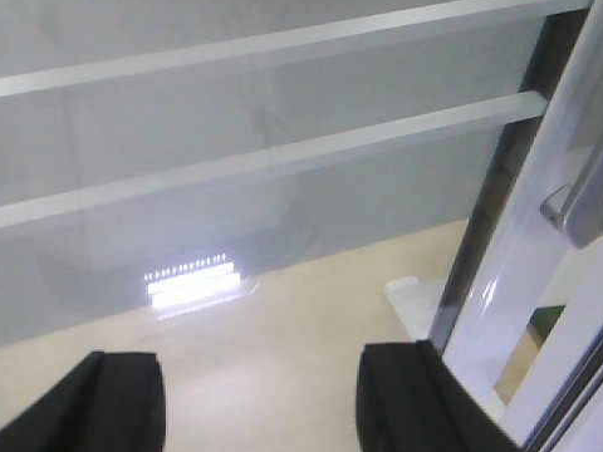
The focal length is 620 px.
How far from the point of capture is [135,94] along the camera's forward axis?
310 millimetres

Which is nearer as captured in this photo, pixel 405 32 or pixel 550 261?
pixel 405 32

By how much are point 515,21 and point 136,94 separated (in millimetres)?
203

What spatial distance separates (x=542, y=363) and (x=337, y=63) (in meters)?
0.636

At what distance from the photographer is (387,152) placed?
378mm

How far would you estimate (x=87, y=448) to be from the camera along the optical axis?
0.086 meters

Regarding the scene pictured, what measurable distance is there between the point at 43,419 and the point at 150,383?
1.9cm

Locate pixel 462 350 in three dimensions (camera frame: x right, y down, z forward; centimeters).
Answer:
(14.6, 11.4, 58.1)

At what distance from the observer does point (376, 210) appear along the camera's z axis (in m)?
0.413

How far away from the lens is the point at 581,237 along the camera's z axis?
19.53 inches

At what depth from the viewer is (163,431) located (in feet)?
0.371

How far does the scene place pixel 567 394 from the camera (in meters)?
0.836

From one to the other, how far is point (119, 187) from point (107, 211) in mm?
14

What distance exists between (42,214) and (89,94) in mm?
70

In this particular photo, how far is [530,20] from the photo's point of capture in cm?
34.8

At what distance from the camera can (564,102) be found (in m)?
0.397

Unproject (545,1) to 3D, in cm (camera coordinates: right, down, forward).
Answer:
(12.5, -11.6, 33.5)

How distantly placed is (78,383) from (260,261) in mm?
317

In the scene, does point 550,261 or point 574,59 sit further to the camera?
point 550,261

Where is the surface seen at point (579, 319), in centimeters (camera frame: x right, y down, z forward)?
(32.6, 11.0, 76.6)

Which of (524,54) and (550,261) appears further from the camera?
(550,261)
